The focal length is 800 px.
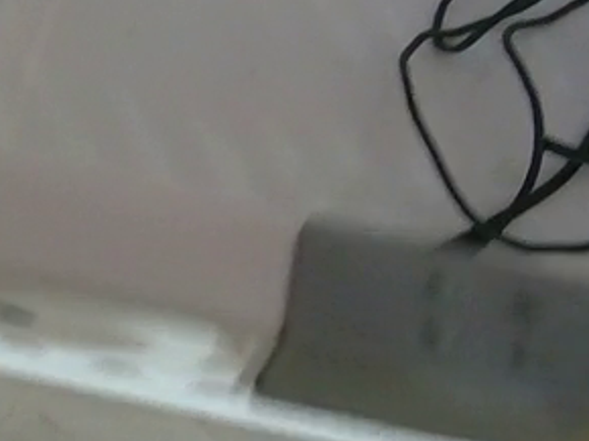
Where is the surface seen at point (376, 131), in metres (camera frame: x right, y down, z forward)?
(0.016, -0.018, 0.168)

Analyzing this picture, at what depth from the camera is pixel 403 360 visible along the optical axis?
0.06 metres

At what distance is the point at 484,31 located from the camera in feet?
0.61

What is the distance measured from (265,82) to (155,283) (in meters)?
0.12

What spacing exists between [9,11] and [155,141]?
0.04 metres

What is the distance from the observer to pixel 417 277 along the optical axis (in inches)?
2.33

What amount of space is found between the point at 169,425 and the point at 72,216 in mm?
84

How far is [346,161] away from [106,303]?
0.11 meters

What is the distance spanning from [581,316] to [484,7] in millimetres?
143

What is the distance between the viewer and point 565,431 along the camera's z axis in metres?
0.06

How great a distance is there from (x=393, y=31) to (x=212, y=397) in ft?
0.31

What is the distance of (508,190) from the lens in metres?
0.17

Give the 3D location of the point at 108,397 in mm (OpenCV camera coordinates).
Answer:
(-32, 30, 132)

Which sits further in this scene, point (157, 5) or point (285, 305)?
point (157, 5)

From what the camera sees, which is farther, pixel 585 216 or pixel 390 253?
pixel 585 216

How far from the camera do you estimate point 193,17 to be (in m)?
0.17

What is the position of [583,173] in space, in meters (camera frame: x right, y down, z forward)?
(0.058, -0.009, 0.174)

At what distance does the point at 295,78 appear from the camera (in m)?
0.17

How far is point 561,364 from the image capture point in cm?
6.0

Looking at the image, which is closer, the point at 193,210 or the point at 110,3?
the point at 193,210

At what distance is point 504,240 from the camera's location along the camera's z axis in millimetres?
162
